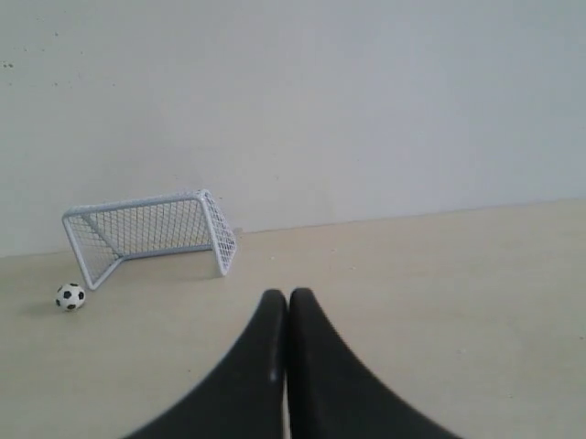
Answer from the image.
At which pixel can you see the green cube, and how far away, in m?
This image doesn't seem to have a green cube in it.
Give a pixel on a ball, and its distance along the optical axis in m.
(70, 296), 0.607 m
